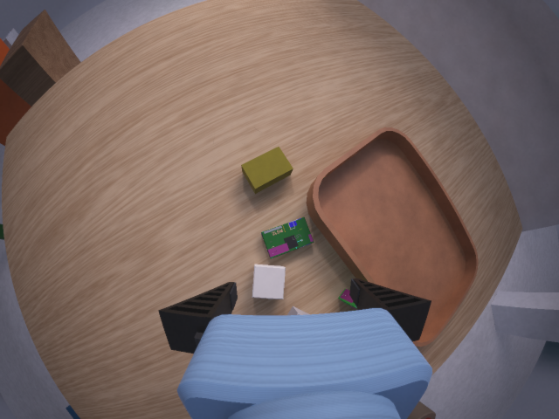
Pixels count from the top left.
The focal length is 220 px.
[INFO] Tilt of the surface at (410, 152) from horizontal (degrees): 88
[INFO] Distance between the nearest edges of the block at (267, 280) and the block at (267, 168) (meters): 0.100
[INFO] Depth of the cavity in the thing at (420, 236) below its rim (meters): 0.030
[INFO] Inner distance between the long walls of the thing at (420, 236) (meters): 0.217
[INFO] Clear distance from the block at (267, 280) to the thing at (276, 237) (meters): 0.009
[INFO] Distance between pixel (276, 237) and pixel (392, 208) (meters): 0.199
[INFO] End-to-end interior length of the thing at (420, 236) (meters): 0.336
